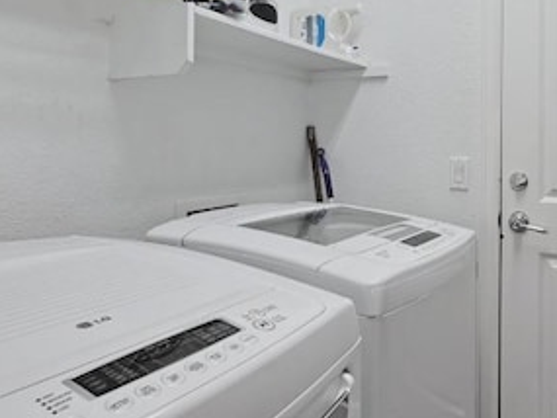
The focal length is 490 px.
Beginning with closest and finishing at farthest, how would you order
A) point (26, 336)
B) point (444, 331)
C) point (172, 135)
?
1. point (26, 336)
2. point (444, 331)
3. point (172, 135)

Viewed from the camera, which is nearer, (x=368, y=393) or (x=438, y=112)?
(x=368, y=393)

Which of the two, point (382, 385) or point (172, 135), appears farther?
point (172, 135)

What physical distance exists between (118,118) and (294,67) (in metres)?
0.79

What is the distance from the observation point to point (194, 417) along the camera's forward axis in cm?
56

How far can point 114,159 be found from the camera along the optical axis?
1.43 m

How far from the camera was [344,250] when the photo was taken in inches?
43.0

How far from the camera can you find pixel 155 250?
3.56 feet

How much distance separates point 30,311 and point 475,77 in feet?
4.90

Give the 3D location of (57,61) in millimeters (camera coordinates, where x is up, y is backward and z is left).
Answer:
(356, -1285, 491)

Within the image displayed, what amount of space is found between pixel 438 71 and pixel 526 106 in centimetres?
36

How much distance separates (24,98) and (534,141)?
4.84 ft

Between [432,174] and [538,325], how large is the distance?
0.66 metres

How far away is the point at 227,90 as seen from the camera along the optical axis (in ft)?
5.67

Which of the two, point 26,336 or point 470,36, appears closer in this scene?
point 26,336

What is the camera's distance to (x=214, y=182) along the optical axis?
1.72 metres

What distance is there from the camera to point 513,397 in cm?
172

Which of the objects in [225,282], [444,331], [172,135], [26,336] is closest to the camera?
[26,336]

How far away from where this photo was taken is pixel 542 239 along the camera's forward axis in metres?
1.60

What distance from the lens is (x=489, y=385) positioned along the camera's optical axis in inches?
68.7

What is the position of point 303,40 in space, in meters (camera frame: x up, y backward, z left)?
(0.65, -1.85, -0.11)

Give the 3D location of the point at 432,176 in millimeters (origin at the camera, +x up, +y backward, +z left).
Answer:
(123, -1824, -601)

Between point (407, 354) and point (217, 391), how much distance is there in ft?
1.86
